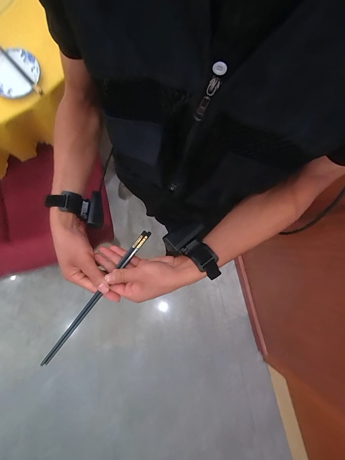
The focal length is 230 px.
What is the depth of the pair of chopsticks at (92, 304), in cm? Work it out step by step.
Endpoints: (147, 231), (41, 366)
True size ≈ 29.0 cm
Size in the image = √((147 − 41)² + (366 − 231)²) = 172 px
Distance = focal length × true size ÷ size in the image = 230 × 29.0 ÷ 172 = 38.8 cm
